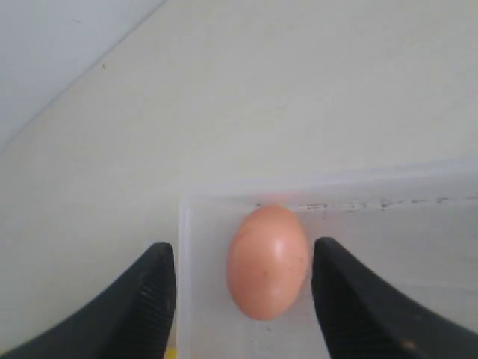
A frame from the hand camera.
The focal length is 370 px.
How much jaw opening does the egg require (cm)? -> Approximately 4.5 centimeters.
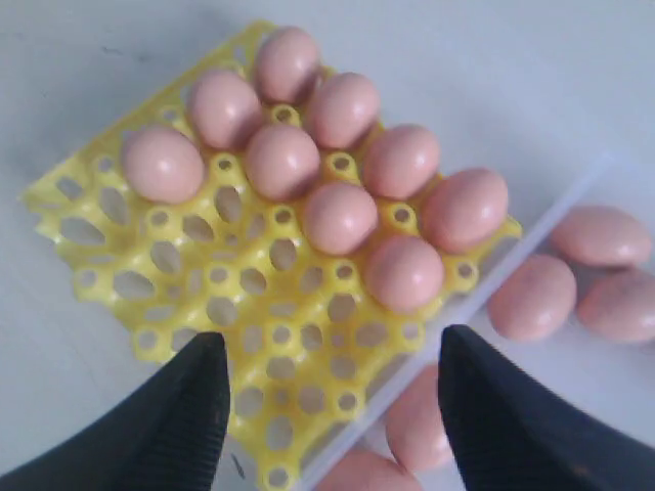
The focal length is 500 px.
How much jaw opening does the box egg at (x=532, y=297) require (cm)? -> Approximately 3.6 centimeters.
